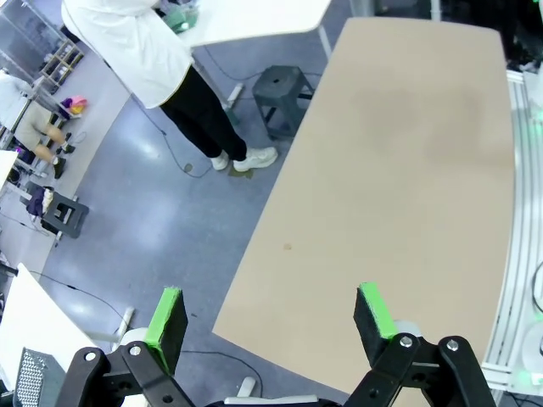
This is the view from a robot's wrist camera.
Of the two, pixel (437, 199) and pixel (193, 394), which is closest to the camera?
pixel (437, 199)

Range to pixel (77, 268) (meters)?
2.36 m

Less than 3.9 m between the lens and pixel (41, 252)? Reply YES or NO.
YES

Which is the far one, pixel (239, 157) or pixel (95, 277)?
pixel (95, 277)

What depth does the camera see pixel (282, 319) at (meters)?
0.65 m

